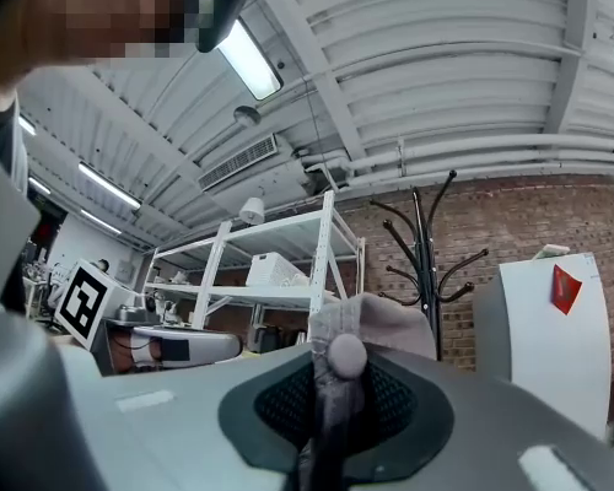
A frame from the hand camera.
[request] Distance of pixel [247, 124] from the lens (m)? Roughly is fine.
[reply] 1.2
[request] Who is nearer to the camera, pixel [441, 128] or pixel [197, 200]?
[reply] pixel [441, 128]
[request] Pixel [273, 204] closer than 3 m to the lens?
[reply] Yep.
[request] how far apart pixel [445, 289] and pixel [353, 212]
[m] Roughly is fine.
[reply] 1.1
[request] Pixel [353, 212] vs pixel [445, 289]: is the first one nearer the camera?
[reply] Nope.
